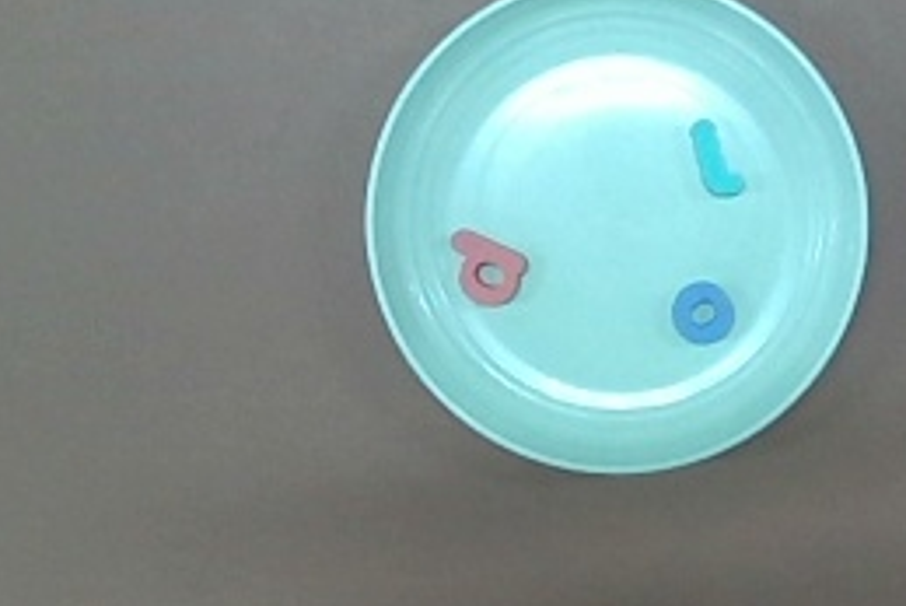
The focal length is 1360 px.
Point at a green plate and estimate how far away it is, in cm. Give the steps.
Location: (617, 211)
Opposite edges: (369, 222), (865, 222)
Apparent size = 865 - 369 = 496 px
Real size: about 19.6 cm
Distance from the camera = focal length * real size / apparent size = 1360 * 19.6 / 496 = 53.7 cm
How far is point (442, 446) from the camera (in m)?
0.57
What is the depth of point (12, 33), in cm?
54.4
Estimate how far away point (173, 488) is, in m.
0.57
